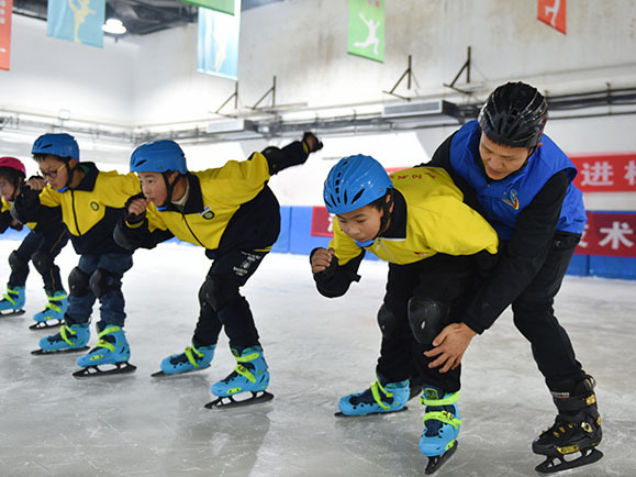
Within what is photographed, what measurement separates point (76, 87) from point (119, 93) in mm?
1535

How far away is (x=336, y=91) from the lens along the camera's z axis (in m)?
14.8

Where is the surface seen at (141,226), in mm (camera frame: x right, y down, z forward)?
(-922, -60, 3016)

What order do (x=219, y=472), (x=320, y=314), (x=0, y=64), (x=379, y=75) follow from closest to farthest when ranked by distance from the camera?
1. (x=219, y=472)
2. (x=320, y=314)
3. (x=0, y=64)
4. (x=379, y=75)

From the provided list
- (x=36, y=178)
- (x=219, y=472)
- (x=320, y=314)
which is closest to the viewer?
(x=219, y=472)

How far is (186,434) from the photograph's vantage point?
2.41 meters

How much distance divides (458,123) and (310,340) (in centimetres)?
974

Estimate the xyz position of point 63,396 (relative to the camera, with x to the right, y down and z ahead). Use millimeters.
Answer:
(-1276, 789, 2889)

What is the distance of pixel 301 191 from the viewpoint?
15.5 meters

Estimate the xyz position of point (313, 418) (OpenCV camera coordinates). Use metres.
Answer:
(-0.02, 0.83, 2.68)

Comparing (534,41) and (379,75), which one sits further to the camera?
(379,75)

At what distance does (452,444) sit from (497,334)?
9.00 feet

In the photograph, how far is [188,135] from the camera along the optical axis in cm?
1822

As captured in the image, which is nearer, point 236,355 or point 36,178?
point 236,355

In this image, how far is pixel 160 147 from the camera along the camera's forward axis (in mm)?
2840

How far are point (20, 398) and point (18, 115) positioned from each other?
1686 centimetres

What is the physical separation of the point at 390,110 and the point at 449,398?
37.2ft

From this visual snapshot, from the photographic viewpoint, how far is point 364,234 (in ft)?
6.72

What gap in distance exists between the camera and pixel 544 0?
26.8 feet

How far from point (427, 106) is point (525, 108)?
10.9 meters

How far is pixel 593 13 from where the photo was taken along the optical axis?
11047mm

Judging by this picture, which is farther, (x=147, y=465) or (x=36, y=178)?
(x=36, y=178)

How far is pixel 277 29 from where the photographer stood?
16.0 metres
